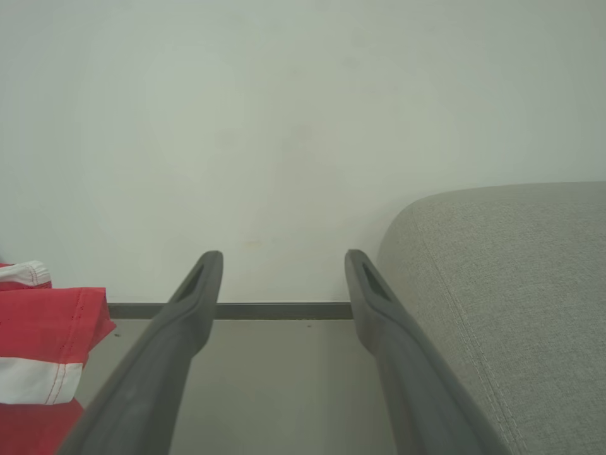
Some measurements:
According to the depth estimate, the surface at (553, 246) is twenty-eight centimetres from the camera.
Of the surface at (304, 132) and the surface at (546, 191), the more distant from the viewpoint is the surface at (304, 132).
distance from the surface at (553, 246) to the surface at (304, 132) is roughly thirty-five centimetres
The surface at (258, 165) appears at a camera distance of fifty-two centimetres.
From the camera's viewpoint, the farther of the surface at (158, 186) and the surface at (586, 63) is the surface at (158, 186).
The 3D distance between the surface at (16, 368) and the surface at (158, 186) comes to forty centimetres.
